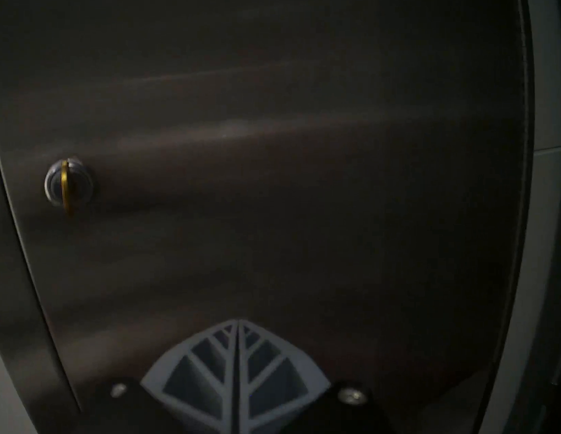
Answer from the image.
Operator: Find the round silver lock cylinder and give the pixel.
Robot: (x=69, y=185)
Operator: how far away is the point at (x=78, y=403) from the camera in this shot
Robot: 14.6 cm.
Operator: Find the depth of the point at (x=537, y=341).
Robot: 43.8 cm.
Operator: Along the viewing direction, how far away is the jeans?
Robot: I can't see the jeans here.
